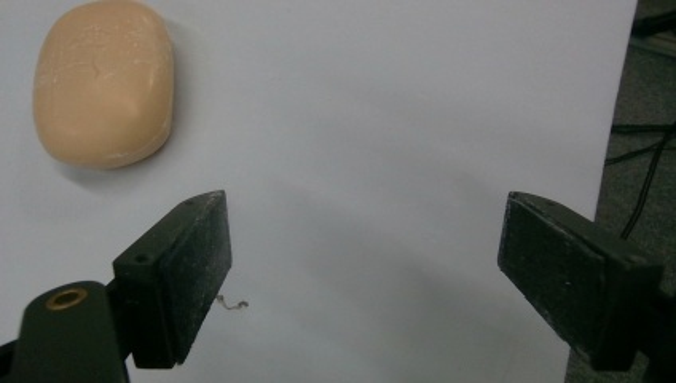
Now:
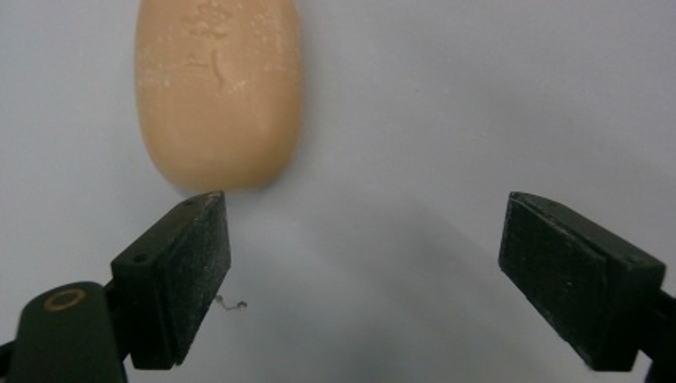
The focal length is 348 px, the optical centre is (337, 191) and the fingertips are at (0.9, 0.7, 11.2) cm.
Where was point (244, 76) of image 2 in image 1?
[116, 66]
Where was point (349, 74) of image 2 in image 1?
[218, 76]
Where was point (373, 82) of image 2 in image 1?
[237, 78]
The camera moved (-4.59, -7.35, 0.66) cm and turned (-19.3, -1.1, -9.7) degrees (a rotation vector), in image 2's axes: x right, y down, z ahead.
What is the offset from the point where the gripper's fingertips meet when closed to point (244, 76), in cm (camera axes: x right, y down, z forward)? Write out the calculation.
Same point in image 1: (116, 66)
Lens distortion: small
Corrected for the turn = (116, 66) rotated by (19.3, 1.1, 9.7) degrees = (116, -135)
Disparity in y = -135 - 76 = -211 px
Pixels from centre = -135 - 191 = -326 px
Depth = (focal length × move down - pixels from centre × move ahead) / disparity = (348 × (-7.35) - (-326) × 0.66) / (-211) = (-2557.8 - (-215.16)) / (-211) = -2342.64 / (-211) = 11.1 cm
Right of the camera = (x - centre x) × depth / focal length = (244 - 337) × 11.1 / 348 = -3.0 cm
Down from the camera = (y - centre y) × depth / focal length = (76 - 191) × 11.1 / 348 = -3.7 cm
From the fingertips = (right, down, depth) - fingertips = (-3.0, -3.7, 11.1) - (0.9, 0.7, 11.2) = (-3.9, -4.4, -0.1) cm
Would closing now pinch that exact spot? no
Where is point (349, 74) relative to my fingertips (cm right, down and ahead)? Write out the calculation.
Same point in image 1: (218, 76)
Lens distortion: small
Corrected for the turn = (218, 76) rotated by (19.3, 1.1, 9.7) degrees = (238, -99)
Disparity in y = -99 - 74 = -173 px
Pixels from centre = -99 - 191 = -290 px
Depth = (focal length × move down - pixels from centre × move ahead) / disparity = (348 × (-7.35) - (-290) × 0.66) / (-173) = (-2557.8 - (-191.4)) / (-173) = -2366.4 / (-173) = 13.7 cm
Right of the camera = (x - centre x) × depth / focal length = (349 - 337) × 13.7 / 348 = 0.5 cm
Down from the camera = (y - centre y) × depth / focal length = (74 - 191) × 13.7 / 348 = -4.6 cm
From the fingertips = (right, down, depth) - fingertips = (0.5, -4.6, 13.7) - (0.9, 0.7, 11.2) = (-0.4, -5.3, 2.5) cm
Would closing now pinch that exact spot? no
